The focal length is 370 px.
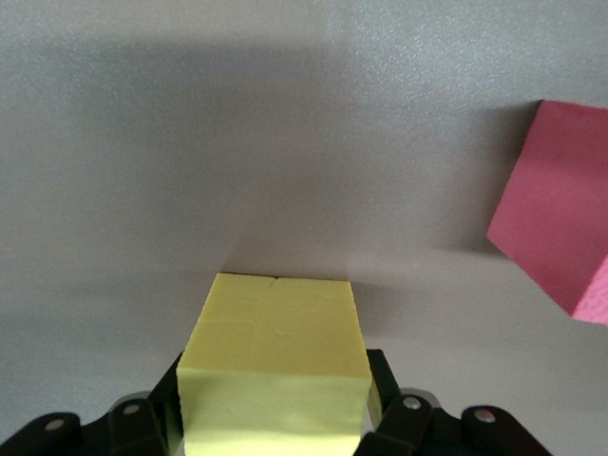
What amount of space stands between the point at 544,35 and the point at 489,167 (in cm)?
4.9

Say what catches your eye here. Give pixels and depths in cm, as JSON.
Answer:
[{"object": "loose yellow block", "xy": [276, 371], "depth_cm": 11.3}, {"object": "red block", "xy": [560, 229], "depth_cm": 11.9}]

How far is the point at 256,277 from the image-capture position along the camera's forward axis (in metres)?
0.167

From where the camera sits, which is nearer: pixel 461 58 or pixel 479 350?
pixel 461 58

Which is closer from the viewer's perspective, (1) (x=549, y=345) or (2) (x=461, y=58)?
(2) (x=461, y=58)

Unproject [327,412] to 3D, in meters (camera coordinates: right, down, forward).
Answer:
(0.007, 0.059, 0.119)

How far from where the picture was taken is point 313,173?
0.151m

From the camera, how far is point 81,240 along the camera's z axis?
0.165 m

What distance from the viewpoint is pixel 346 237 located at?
161mm

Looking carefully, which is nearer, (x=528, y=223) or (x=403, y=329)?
(x=528, y=223)

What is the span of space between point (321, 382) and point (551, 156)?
0.111m

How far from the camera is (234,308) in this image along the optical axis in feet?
0.467

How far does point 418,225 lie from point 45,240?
6.58 inches

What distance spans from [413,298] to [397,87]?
9.4 cm

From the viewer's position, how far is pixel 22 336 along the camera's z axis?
0.611 feet

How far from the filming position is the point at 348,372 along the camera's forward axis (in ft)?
0.377

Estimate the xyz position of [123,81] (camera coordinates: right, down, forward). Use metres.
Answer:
(-0.070, -0.056, 0.139)

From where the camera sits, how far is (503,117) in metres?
0.141
